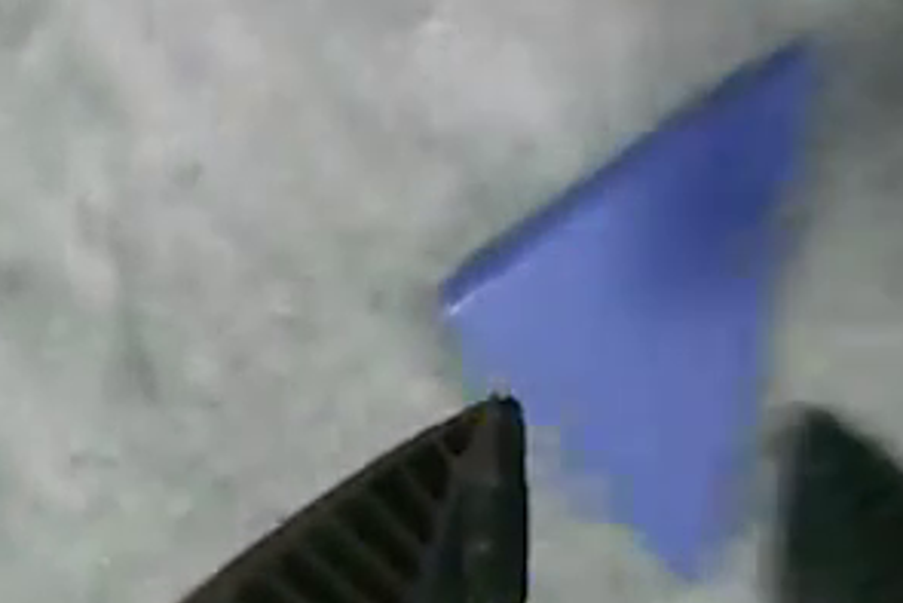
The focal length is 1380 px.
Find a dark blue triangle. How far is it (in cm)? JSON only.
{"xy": [656, 307], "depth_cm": 15.0}
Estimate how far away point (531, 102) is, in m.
0.14
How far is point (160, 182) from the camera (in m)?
0.15
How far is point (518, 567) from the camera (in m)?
0.12
